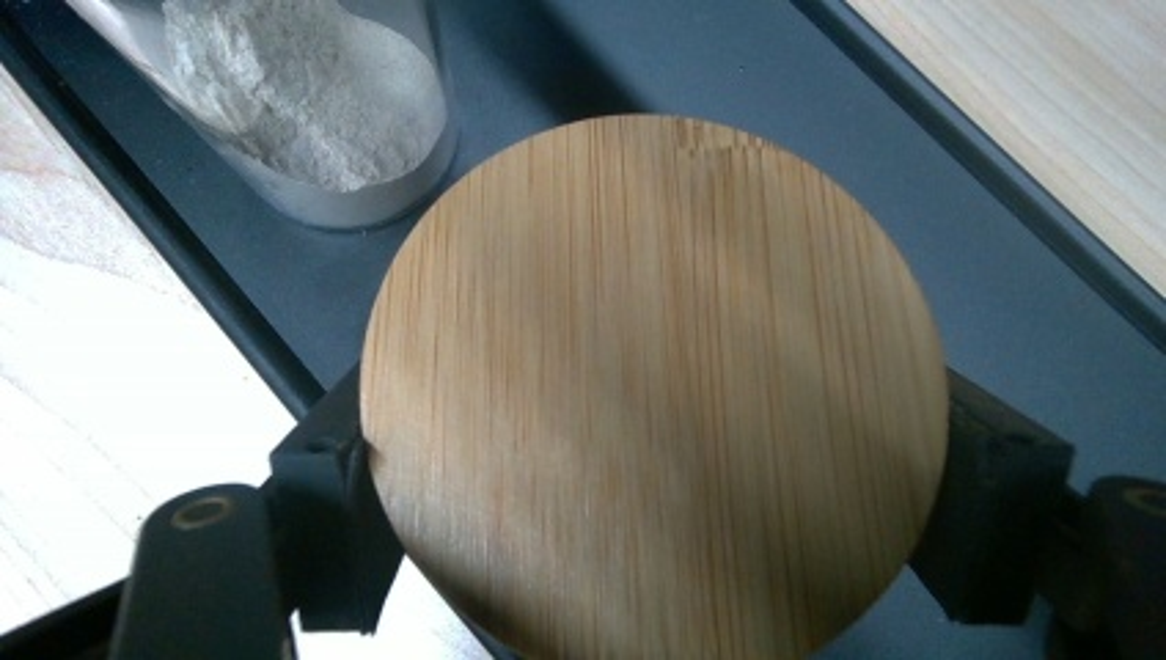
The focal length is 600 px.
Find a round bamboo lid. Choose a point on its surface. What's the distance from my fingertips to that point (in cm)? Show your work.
Where the fingertips would meet: pixel (629, 364), depth ≈ 11.2 cm
Round bamboo lid: pixel (653, 378), depth ≈ 6.0 cm
Ahead = object depth - fingertip depth = 6.0 - 11.2 = -5.2 cm
Right of the fingertips ≈ -0.2 cm
Down from the fingertips ≈ -0.2 cm
Straight-line distance = √(ahead² + right² + down²) = √((-5.2)² + (-0.2)² + (-0.2)²) = 5.2 cm
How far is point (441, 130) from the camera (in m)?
0.15
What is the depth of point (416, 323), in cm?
6.3
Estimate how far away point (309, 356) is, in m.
0.16
